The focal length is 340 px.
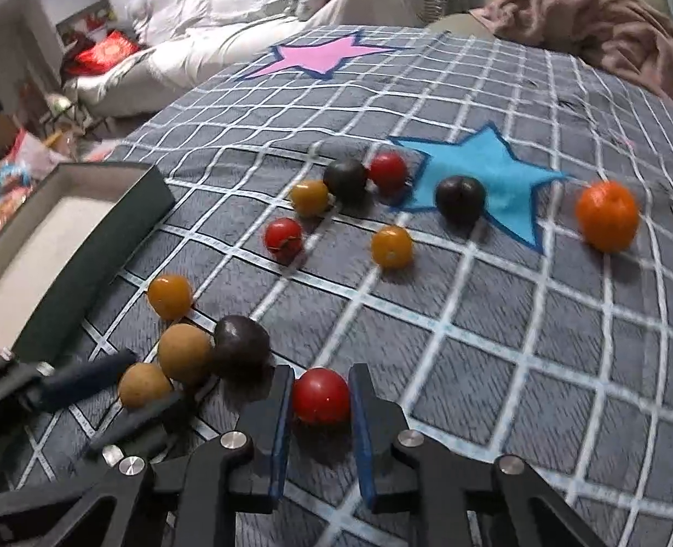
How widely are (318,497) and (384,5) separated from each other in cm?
96.0

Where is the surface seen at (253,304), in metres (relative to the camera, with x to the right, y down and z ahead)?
(-0.040, 0.015, 0.158)

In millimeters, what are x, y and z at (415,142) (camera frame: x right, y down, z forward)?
(56, -92, 219)

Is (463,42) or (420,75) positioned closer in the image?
(420,75)

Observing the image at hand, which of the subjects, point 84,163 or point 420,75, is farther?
point 420,75

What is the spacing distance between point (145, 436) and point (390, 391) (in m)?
0.095

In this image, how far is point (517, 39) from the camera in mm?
552

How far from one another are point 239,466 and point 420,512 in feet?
0.143

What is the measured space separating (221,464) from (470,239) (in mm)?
148

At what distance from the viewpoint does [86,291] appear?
0.170 meters

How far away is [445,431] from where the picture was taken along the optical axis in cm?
11.0

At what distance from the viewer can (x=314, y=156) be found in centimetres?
21.8

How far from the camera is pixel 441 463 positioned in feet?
0.220

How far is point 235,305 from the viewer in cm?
16.0

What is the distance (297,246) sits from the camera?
168 mm

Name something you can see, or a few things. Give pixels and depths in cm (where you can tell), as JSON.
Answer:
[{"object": "red tomato", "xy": [321, 395], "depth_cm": 10.7}, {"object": "larger orange", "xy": [607, 216]}]

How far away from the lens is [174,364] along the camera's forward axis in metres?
0.125

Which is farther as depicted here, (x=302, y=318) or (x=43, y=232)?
(x=43, y=232)
